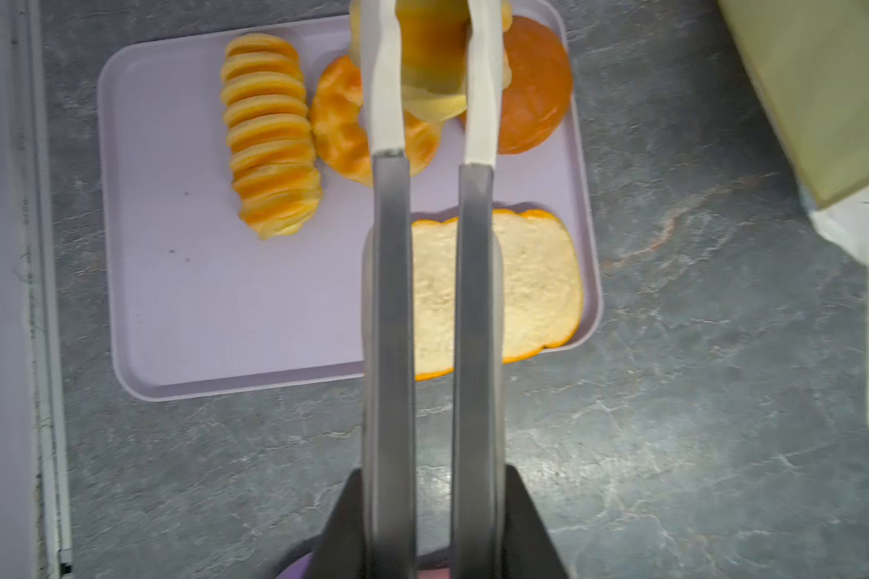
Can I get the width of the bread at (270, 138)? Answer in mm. about 62 millimetres
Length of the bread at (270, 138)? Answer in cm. about 14.4 centimetres
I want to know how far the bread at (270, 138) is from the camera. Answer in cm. about 30.8 centimetres
